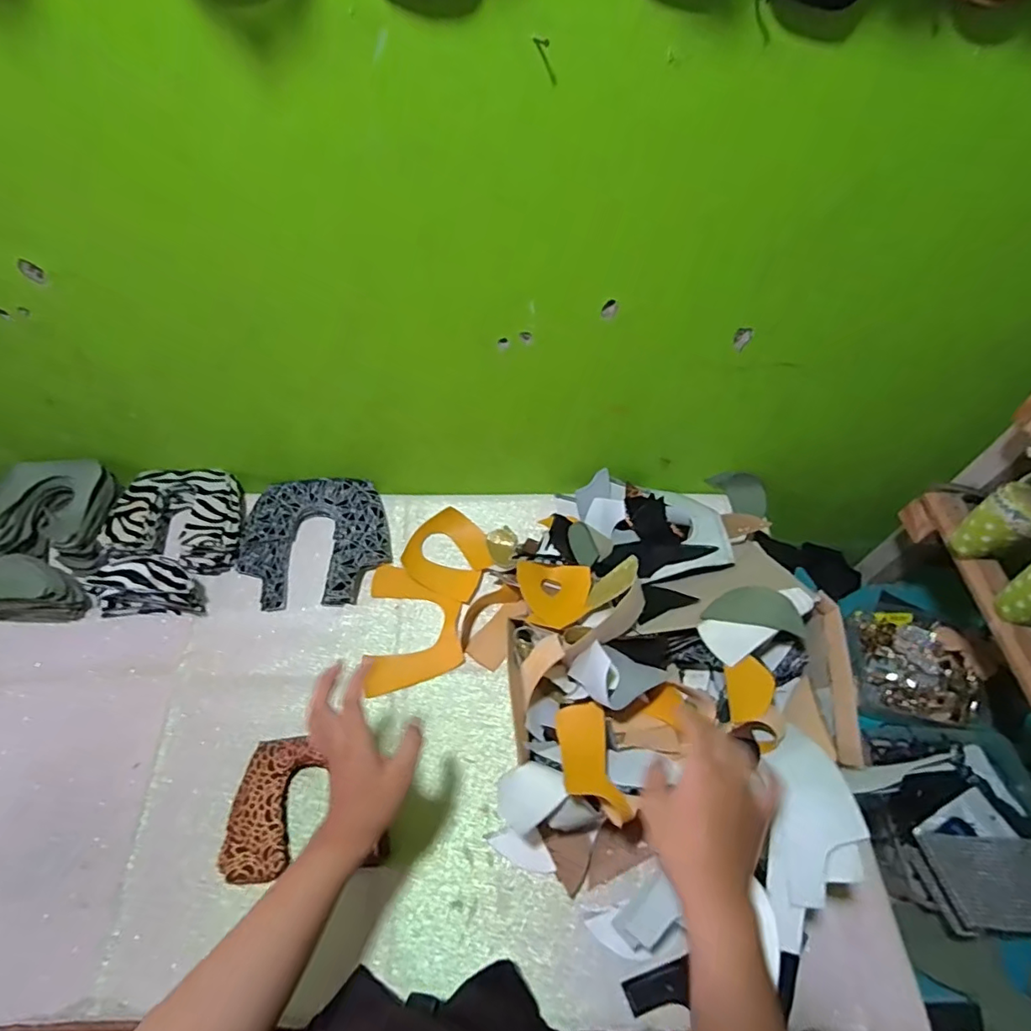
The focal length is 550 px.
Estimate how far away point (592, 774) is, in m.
0.49
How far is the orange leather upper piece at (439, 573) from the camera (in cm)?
74.3
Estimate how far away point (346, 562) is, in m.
0.72
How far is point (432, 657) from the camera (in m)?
0.68
